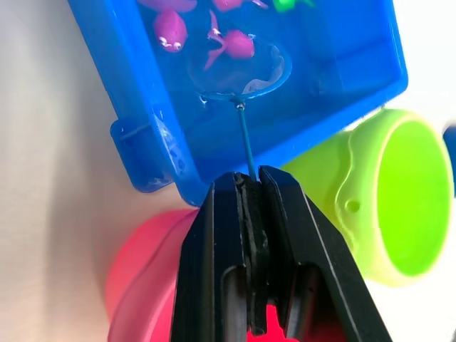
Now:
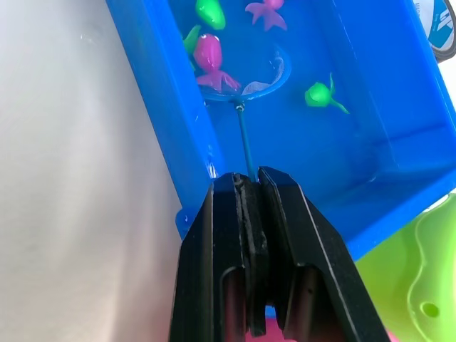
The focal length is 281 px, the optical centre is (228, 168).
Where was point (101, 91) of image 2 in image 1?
out of view
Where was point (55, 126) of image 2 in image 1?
out of view
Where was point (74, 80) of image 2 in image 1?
out of view
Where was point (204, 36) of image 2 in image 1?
out of view
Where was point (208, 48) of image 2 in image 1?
out of view
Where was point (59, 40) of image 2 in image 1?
out of view
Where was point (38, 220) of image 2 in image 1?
out of view
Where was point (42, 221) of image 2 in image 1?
out of view
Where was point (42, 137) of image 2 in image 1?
out of view
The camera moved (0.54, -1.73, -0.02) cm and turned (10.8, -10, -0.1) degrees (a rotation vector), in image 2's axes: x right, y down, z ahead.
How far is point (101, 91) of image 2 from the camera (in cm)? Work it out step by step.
In image 1: out of view, so can't triangulate
Depth by eye: about 17.0 cm
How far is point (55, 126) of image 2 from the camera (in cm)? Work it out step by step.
In image 1: out of view, so can't triangulate
Depth by eye: about 15.6 cm
